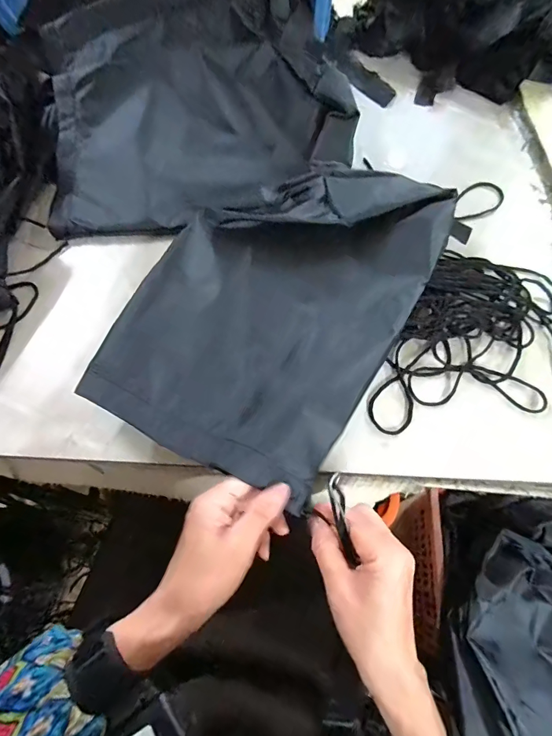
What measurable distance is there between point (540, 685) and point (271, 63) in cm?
101.1

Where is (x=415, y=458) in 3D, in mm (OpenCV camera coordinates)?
(134, 87, 362)

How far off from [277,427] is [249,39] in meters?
0.55

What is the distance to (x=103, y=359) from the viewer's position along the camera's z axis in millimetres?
350

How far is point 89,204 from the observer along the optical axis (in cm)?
48.8

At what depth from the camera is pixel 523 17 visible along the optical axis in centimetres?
57.7

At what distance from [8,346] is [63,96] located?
37.4cm

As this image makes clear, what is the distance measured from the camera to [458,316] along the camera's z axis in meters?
0.42

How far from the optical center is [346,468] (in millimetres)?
355

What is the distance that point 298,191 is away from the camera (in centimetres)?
44.9

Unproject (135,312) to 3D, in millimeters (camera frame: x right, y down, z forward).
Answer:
(-141, -56, 377)

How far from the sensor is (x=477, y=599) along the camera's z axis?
1.924 ft

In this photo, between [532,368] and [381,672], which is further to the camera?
[532,368]

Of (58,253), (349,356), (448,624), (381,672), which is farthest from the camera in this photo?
(448,624)

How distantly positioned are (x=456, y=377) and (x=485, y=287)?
0.12 m

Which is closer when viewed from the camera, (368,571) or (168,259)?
(368,571)

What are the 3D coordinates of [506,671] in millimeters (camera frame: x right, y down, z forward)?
(360, 475, 587)

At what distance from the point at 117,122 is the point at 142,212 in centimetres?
14.8

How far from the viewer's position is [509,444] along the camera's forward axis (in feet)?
1.22

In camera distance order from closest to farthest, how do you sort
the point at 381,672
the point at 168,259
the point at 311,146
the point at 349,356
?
the point at 381,672, the point at 349,356, the point at 168,259, the point at 311,146

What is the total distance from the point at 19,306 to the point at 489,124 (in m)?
0.72

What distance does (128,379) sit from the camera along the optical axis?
34.1 centimetres
